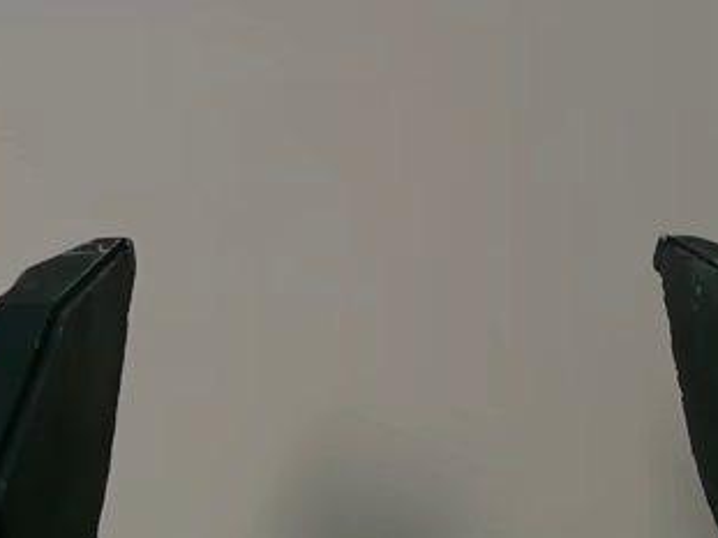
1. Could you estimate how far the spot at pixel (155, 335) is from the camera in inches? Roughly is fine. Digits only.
8
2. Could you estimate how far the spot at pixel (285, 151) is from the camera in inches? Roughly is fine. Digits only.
10
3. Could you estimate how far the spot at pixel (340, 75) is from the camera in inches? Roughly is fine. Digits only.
10
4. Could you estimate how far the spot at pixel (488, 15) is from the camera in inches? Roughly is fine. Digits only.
11
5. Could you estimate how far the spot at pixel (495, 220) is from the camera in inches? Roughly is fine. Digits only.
9
